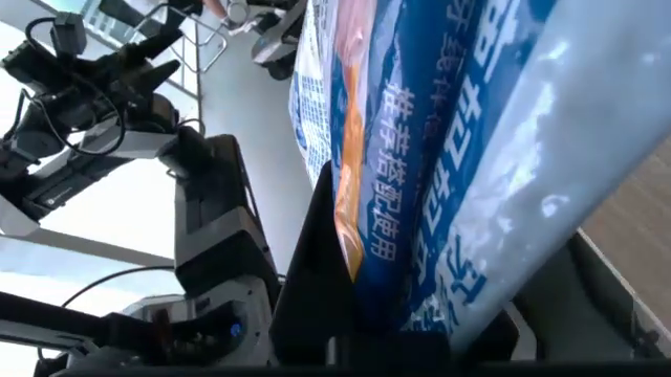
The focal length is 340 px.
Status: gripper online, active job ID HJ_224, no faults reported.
What's the distance to the spot at pixel [198, 214] from the camera position?
22.6 inches
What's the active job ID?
The active job ID is HJ_224.
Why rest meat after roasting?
Resting lets the juices settle back into the meat, so less runs out when it's cut.
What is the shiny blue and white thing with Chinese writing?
It's a plastic product package, held close to the camera.
How far off is the spot at pixel [273, 93] from whoever took this picture?
85.4 inches
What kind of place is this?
An indoor robotics workspace
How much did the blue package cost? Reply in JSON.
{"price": null, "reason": "can't tell from the photo"}
Of the pouch located at [440, 157] and the spot at pixel [317, 140], which sits deeper in the scene?
The spot at pixel [317, 140]
